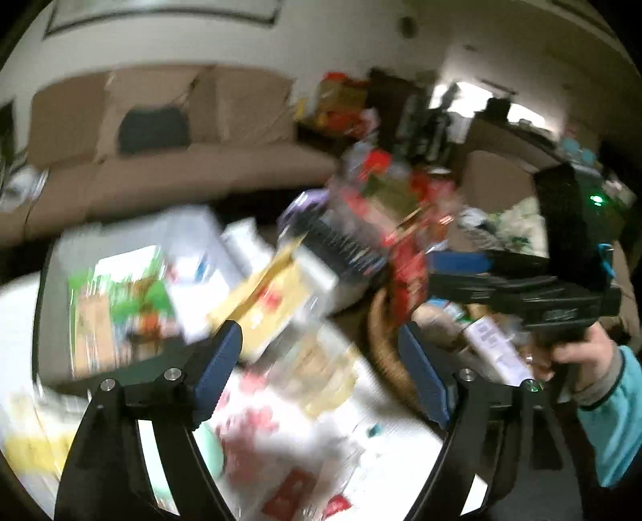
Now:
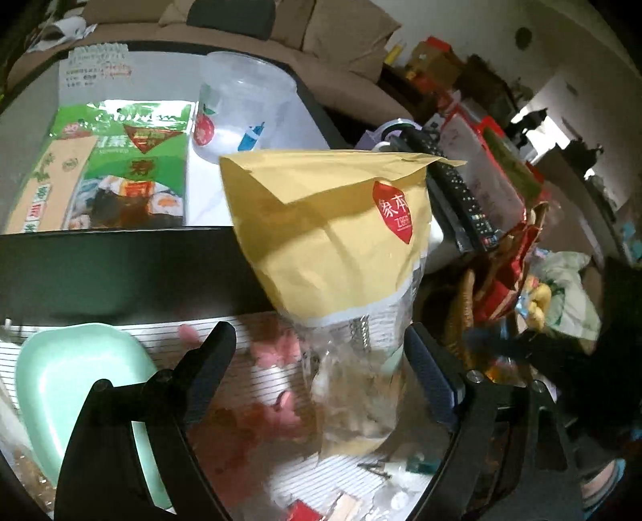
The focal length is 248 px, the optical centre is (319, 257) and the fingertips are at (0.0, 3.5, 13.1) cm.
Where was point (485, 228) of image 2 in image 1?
[367, 261]
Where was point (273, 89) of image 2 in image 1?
[200, 231]
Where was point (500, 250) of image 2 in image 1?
[391, 267]
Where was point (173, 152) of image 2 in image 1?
[159, 292]
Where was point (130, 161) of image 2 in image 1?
[137, 306]
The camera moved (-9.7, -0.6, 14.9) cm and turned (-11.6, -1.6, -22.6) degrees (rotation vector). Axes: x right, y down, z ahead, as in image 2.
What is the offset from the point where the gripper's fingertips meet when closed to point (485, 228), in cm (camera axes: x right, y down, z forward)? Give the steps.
Match in image 1: (367, 261)
Lens distortion: too large to triangulate
Depth by eye ≈ 23.7 cm
Right of the camera ≈ 19.1 cm
Down from the camera ≈ -3.4 cm
From the fingertips = (right, down, depth) - fingertips = (19.1, -3.4, 23.7) - (0.0, 3.5, 13.1) = (19.1, -6.9, 10.6) cm
If I closed now, would that point be between the fingertips? no
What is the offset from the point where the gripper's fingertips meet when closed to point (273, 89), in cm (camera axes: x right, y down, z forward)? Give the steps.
Match in image 1: (200, 231)
Lens distortion: too large to triangulate
Depth by eye ≈ 20.8 cm
Right of the camera ≈ -4.6 cm
Down from the camera ≈ -17.2 cm
From the fingertips = (right, down, depth) - fingertips = (-4.6, -17.2, 20.8) - (0.0, 3.5, 13.1) = (-4.6, -20.7, 7.7) cm
If I closed now, would that point be between the fingertips? no
